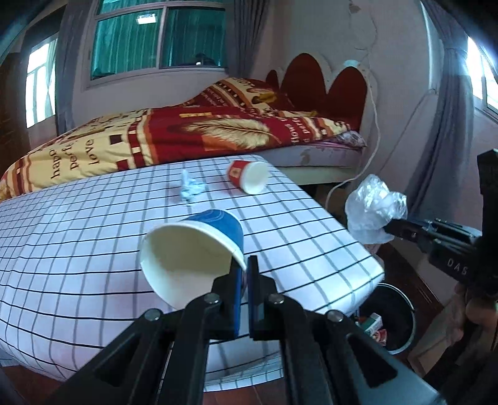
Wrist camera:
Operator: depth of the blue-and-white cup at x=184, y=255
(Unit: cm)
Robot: 13.8 cm
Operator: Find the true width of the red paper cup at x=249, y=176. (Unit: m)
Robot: 0.089 m
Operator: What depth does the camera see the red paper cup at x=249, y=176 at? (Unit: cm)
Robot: 38.5 cm
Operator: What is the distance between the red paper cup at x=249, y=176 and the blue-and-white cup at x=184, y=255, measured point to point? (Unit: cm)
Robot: 27.5 cm
